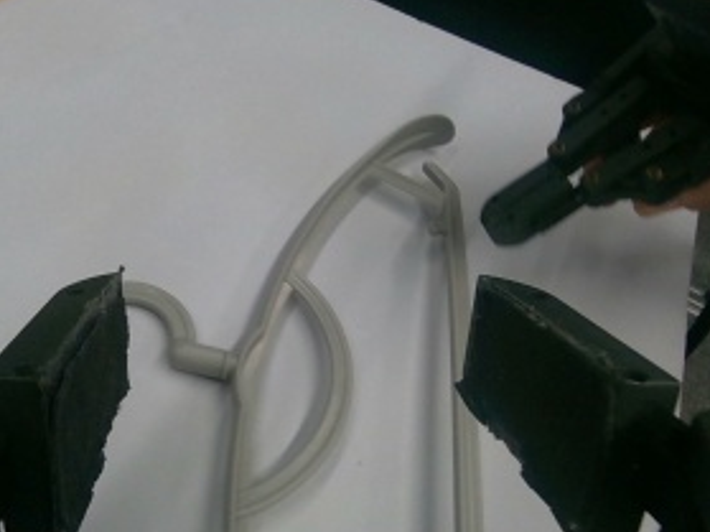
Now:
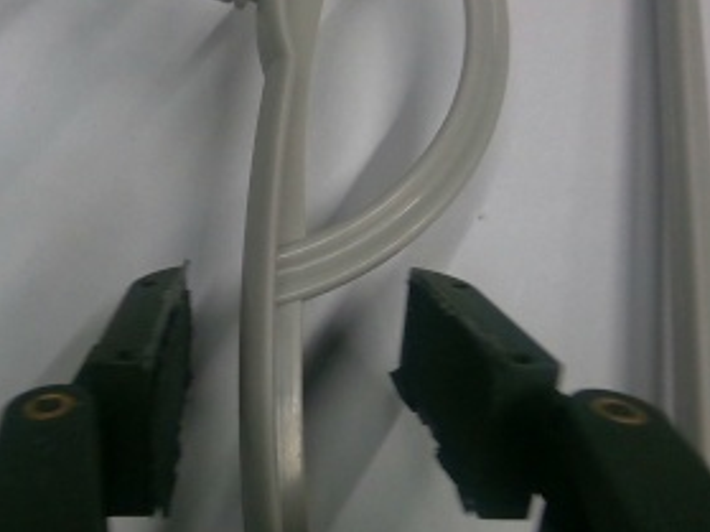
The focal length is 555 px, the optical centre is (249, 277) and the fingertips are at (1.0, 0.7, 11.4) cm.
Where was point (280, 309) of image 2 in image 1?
[239, 523]
